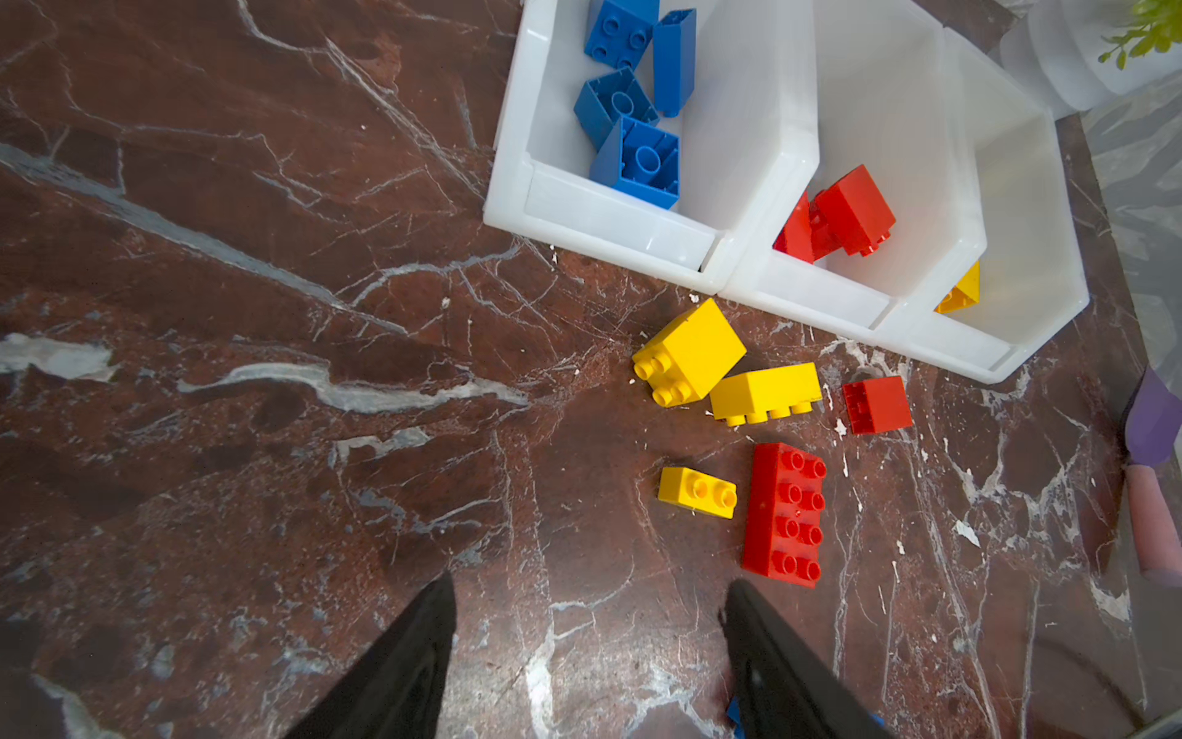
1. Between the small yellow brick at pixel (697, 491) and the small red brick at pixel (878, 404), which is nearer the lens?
The small yellow brick.
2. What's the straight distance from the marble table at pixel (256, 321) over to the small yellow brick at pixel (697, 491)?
19.7 centimetres.
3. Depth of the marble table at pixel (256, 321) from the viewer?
16.1 centimetres.
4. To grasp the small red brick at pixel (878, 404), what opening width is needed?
4.0 centimetres.
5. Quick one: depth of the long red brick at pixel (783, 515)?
21.6 centimetres.
